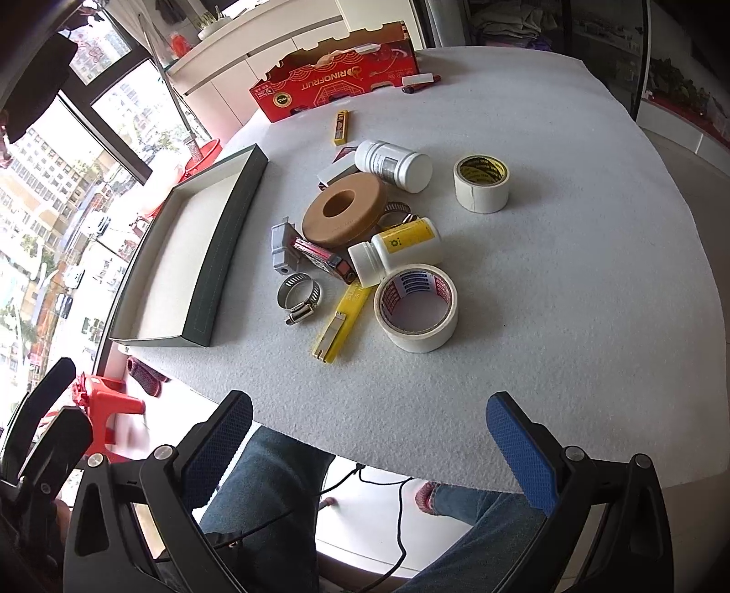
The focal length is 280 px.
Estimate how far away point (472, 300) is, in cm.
18.8
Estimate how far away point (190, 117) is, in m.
1.199
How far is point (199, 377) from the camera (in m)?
0.236
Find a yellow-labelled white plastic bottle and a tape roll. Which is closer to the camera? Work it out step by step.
Yellow-labelled white plastic bottle: pixel (414, 241), depth ≈ 18.1 cm
Tape roll: pixel (480, 178), depth ≈ 22.2 cm
Comparison: 18.1 < 22.2
Closer to the camera: yellow-labelled white plastic bottle
